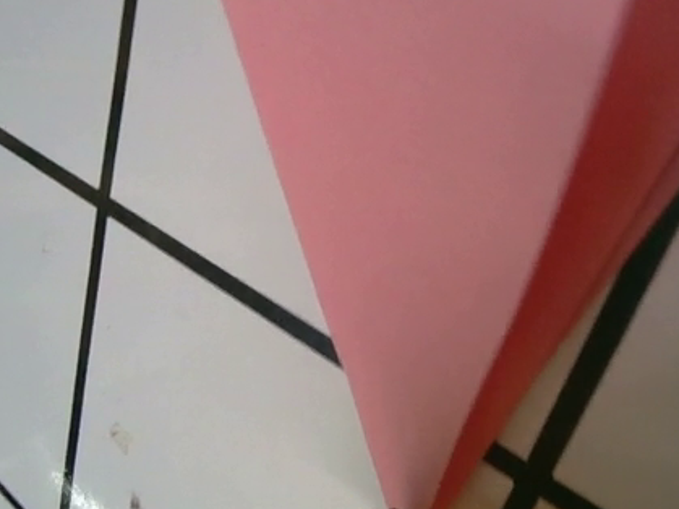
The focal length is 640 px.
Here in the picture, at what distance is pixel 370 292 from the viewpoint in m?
0.095

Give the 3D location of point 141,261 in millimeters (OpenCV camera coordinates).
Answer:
(-39, 2, 131)

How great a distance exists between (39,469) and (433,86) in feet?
0.481

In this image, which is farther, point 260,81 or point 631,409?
point 260,81

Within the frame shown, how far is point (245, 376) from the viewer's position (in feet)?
0.384

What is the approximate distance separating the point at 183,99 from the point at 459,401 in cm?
7.2

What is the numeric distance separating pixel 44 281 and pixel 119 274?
29mm

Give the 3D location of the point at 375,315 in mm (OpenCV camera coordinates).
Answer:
(5, 9, 95)

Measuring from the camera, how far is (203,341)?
0.122 metres

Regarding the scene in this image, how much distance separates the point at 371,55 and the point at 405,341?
4.0 centimetres

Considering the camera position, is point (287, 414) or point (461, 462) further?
point (287, 414)

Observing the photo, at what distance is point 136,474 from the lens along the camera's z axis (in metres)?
0.142

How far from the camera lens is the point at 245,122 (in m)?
0.109

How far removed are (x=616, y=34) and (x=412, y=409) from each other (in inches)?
2.16

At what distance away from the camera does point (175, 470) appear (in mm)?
133

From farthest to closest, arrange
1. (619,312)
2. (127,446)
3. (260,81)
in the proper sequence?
(127,446)
(260,81)
(619,312)

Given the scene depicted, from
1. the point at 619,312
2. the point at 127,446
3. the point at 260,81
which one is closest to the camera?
the point at 619,312

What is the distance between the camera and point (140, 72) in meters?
0.124

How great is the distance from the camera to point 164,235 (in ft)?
0.411

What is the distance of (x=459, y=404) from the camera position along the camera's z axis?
3.43 inches

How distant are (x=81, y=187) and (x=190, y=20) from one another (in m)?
0.046

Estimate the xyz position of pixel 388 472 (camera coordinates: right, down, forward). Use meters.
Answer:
(0.008, 0.034, 0.098)

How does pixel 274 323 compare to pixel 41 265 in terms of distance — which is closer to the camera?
pixel 274 323
